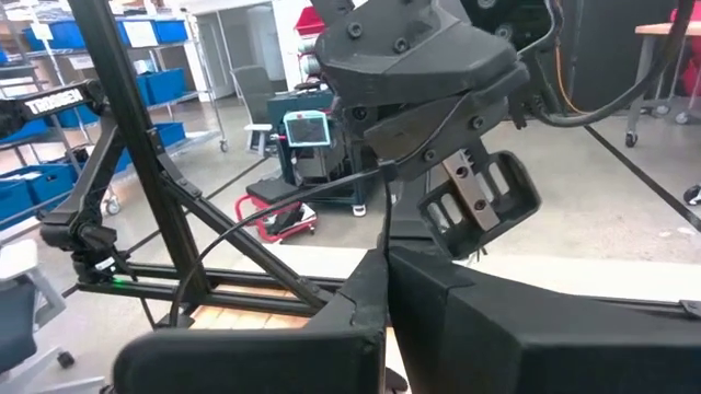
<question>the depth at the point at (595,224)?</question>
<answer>2.13 metres</answer>
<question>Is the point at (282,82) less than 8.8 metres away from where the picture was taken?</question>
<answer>yes</answer>
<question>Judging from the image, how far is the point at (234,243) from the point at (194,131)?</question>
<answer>4.65 metres</answer>
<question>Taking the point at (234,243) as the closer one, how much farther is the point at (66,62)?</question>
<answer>2.54 metres</answer>
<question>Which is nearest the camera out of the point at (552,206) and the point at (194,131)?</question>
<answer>the point at (552,206)</answer>
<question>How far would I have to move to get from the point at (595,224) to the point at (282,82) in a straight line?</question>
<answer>3.73 metres</answer>
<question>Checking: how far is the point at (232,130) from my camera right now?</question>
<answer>5.11 metres</answer>
